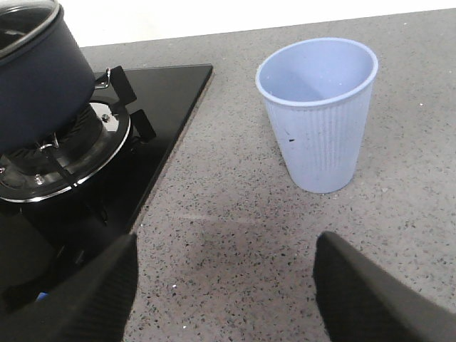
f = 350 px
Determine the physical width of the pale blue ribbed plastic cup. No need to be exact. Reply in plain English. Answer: The span of the pale blue ribbed plastic cup from edge to edge is 7 centimeters.
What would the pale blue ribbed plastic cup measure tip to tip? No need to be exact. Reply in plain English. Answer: At its longest, the pale blue ribbed plastic cup measures roughly 12 centimeters.
